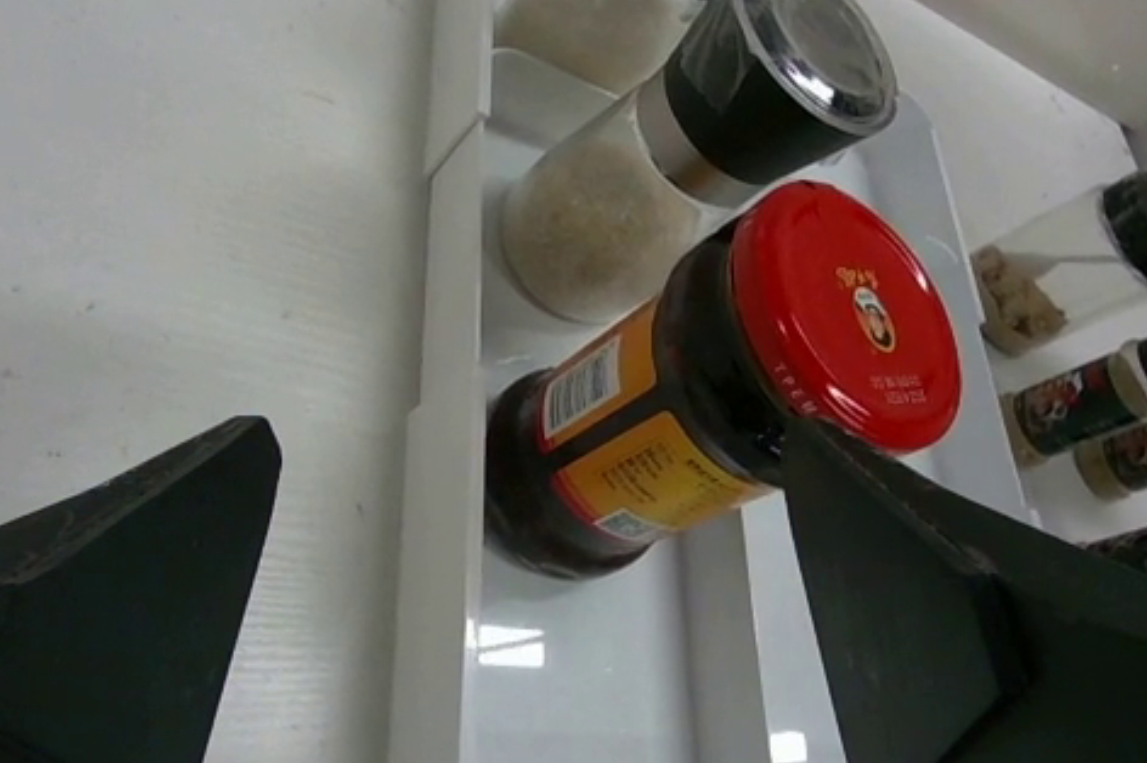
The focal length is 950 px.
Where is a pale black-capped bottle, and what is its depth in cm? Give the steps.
Position in the image: (1111, 249)
Edges: (1096, 188), (1142, 298)
Span in pixels = sqrt((1142 - 1096)^2 + (298 - 188)^2) = 119 px
Physical span: about 6.0 cm
Depth = focal length * physical span / span in pixels = 950 * 6.0 / 119 = 47.9 cm
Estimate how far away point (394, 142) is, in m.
0.341
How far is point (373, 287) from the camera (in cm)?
31.0
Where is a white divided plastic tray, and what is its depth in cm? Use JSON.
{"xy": [618, 735], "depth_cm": 28.8}
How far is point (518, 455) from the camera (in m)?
0.267
